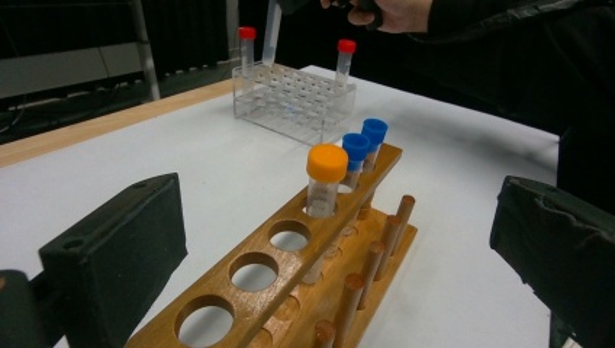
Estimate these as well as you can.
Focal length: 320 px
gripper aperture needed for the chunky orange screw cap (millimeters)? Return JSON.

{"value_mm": 19}

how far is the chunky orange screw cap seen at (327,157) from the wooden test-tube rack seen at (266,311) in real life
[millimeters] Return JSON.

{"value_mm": 77}

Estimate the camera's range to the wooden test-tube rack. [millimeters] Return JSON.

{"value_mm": 132}

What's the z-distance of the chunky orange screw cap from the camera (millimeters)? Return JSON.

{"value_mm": 159}

